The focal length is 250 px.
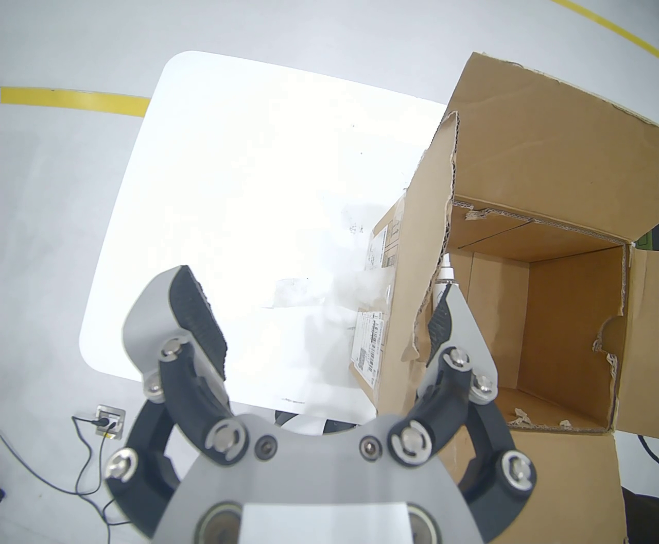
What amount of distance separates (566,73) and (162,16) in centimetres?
216.8

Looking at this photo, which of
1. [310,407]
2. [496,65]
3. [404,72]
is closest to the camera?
[496,65]

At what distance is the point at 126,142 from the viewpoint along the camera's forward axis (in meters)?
1.018

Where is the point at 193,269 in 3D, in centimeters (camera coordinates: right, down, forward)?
(-20.9, -0.8, 40.0)

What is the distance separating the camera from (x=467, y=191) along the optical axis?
0.854 feet

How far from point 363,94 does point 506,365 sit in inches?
21.62

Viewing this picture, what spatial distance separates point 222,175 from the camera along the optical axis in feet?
1.365

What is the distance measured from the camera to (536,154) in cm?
21.5

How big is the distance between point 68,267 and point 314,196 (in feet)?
3.810

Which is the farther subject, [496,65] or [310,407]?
[310,407]

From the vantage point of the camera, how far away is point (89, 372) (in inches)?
36.19

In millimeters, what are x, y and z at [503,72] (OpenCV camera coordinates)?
(140, -155, 173)

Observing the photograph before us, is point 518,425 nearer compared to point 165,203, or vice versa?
point 518,425

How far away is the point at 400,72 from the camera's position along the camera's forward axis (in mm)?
1131

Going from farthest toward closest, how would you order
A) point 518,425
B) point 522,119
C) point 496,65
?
point 518,425
point 522,119
point 496,65

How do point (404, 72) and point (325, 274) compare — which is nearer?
point (325, 274)

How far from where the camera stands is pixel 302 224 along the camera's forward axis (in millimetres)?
418

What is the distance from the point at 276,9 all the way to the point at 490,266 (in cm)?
155.1

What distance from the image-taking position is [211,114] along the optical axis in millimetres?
424

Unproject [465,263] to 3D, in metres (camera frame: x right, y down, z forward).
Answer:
(0.251, -0.019, 0.421)

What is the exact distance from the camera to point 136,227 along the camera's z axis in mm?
398

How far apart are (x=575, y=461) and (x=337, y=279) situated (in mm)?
363

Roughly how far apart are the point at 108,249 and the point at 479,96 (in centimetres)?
53.2
